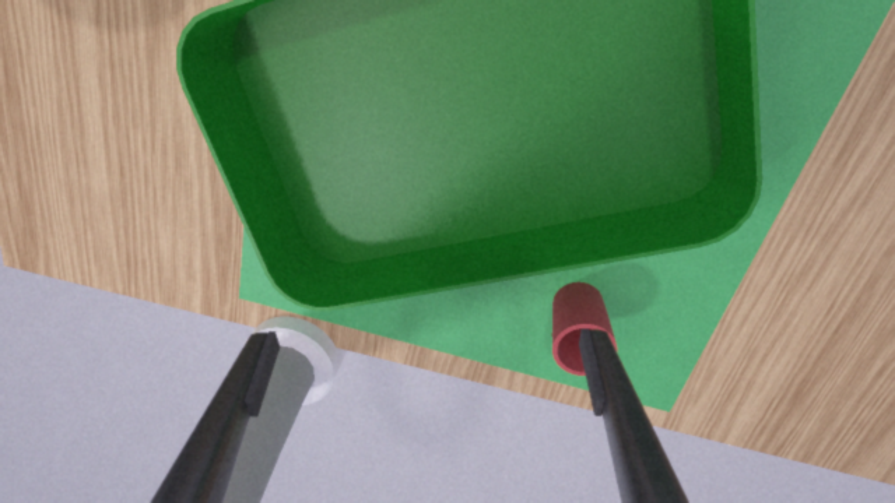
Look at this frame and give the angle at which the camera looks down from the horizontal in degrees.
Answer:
62°
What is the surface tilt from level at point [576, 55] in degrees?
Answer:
0°
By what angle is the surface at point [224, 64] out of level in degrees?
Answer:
90°
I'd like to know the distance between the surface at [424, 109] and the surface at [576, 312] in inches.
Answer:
7.5in
